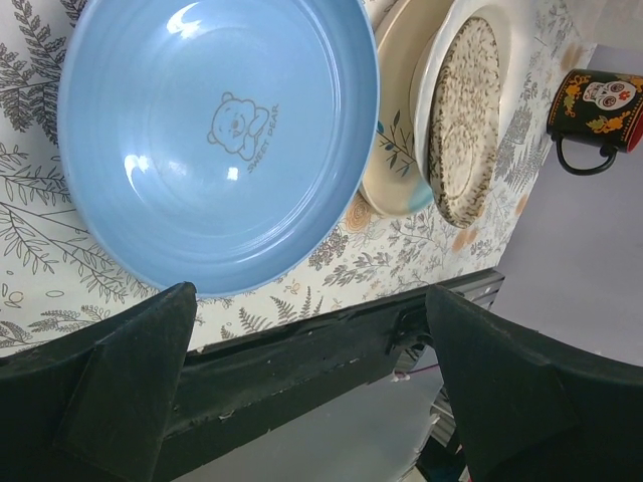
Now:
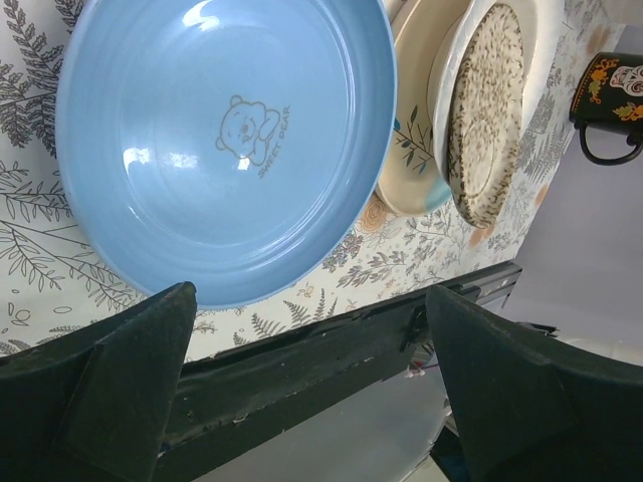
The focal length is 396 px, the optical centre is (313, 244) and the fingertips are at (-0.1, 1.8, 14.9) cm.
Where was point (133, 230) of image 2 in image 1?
[128, 219]
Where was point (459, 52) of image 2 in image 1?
[438, 59]
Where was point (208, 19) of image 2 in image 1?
[200, 21]
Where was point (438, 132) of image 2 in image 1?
[419, 134]
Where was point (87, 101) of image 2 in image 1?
[88, 90]
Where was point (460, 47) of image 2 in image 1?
[439, 54]
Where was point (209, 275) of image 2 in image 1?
[199, 266]
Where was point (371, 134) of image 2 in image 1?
[355, 133]
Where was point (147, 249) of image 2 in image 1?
[140, 237]
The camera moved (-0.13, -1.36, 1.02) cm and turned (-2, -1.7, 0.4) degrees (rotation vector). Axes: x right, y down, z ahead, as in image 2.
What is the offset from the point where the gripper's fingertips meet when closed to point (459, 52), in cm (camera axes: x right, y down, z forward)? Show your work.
Same point in image 1: (438, 59)
Lens distortion: small
Corrected for the turn = (438, 59) rotated by (2, 1.7, -0.4) degrees = (452, 39)
Shift in y = 39 - 52 = -13 px
Pixels from centre = 39 - 244 = -205 px
Depth = (focal length * move down - pixels from centre * move ahead) / shift = (396 * (-1.36) - (-205) * 1.02) / (-13) = (-538.56 - (-209.1)) / (-13) = -329.46 / (-13) = 25.3 cm
Right of the camera: about 9.5 cm
Down from the camera: about -12.5 cm
From the fingertips = (right, down, depth) - fingertips = (9.5, -12.5, 25.3) - (-0.1, 1.8, 14.9) = (9.6, -14.3, 10.4) cm
Is that point where the fingertips would close? no
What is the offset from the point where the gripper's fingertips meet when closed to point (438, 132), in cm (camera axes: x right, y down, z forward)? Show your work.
Same point in image 1: (419, 134)
Lens distortion: small
Corrected for the turn = (419, 134) rotated by (2, 1.7, -0.4) degrees = (432, 117)
Shift in y = 117 - 132 = -15 px
Pixels from centre = 117 - 244 = -127 px
Depth = (focal length * move down - pixels from centre * move ahead) / shift = (396 * (-1.36) - (-127) * 1.02) / (-15) = (-538.56 - (-129.54)) / (-15) = -409.02 / (-15) = 27.3 cm
Right of the camera = (x - centre x) * depth / focal length = (438 - 313) * 27.3 / 396 = 8.6 cm
Down from the camera = (y - centre y) * depth / focal length = (132 - 244) * 27.3 / 396 = -7.7 cm
From the fingertips = (right, down, depth) - fingertips = (8.6, -7.7, 27.3) - (-0.1, 1.8, 14.9) = (8.7, -9.5, 12.4) cm
Is that point where the fingertips would close? no
